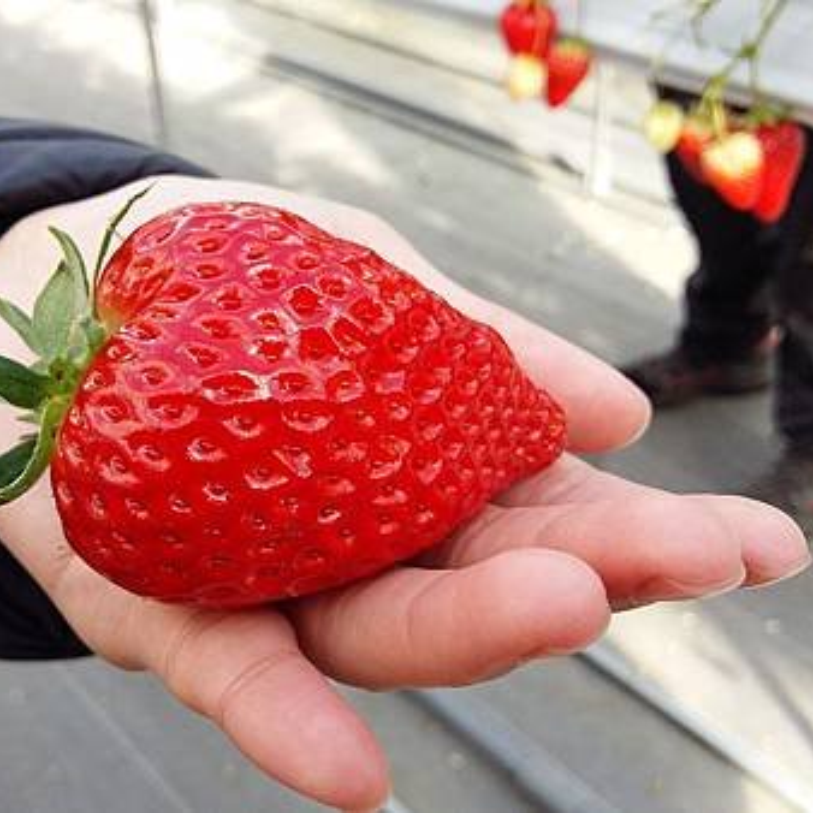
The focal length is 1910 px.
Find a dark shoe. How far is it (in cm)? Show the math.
Position in the image: (696, 376)
Endpoints: (628, 378), (768, 374)
Span in pixels = √((768 - 628)² + (378 - 374)²) = 140 px
Actual span ≈ 17.0 cm
Depth = focal length · actual span / span in pixels = 1910 · 17.0 / 140 = 231.9 cm
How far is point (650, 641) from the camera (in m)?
1.983
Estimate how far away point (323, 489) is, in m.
1.066
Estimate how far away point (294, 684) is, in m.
1.051
